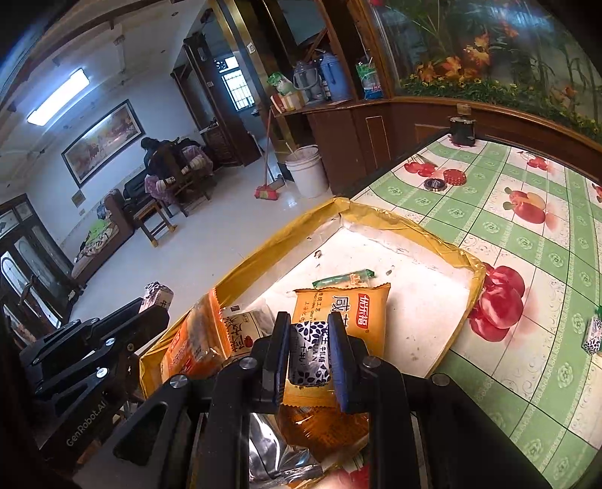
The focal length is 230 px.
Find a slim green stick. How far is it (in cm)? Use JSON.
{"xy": [343, 277], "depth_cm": 20.9}
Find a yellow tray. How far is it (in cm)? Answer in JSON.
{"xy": [409, 225], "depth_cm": 20.1}
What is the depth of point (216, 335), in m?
0.15
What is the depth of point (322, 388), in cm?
12.6
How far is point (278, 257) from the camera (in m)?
0.25
